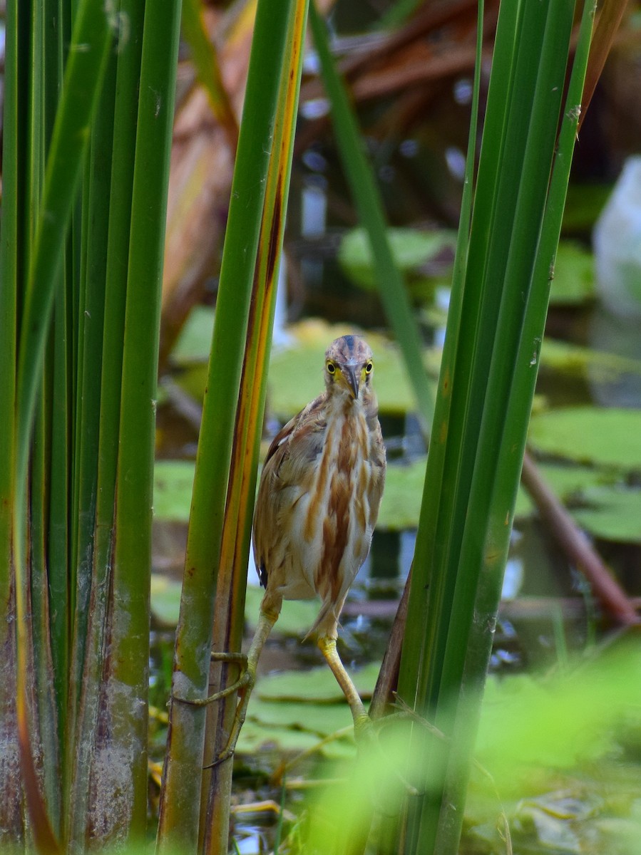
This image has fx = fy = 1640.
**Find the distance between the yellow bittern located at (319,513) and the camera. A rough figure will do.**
The yellow bittern located at (319,513) sits about 109 centimetres away.

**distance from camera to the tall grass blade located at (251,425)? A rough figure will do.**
92 centimetres, roughly.

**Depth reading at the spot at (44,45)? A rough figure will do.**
The camera is 88 centimetres from the spot at (44,45).

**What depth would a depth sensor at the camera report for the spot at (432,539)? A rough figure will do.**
The spot at (432,539) sits about 91 centimetres away.

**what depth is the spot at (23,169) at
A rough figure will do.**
The depth is 89 centimetres.

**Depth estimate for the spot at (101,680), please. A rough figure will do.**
Approximately 91 centimetres.

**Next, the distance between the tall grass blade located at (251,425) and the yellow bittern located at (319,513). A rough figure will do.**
They're about 19 centimetres apart.

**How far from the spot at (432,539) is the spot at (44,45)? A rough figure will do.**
~34 centimetres

